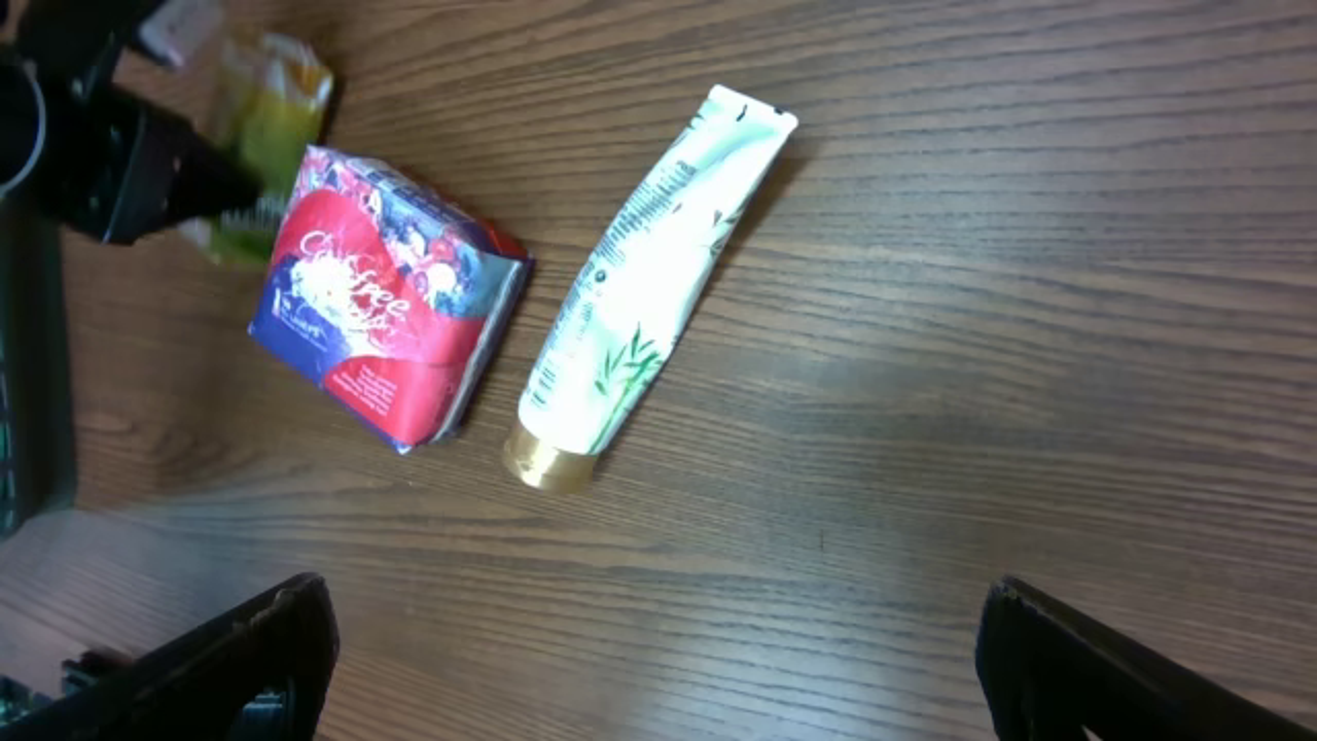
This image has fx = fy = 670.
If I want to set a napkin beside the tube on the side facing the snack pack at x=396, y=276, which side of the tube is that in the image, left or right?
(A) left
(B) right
A
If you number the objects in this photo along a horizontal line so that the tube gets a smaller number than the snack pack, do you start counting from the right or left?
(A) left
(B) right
B
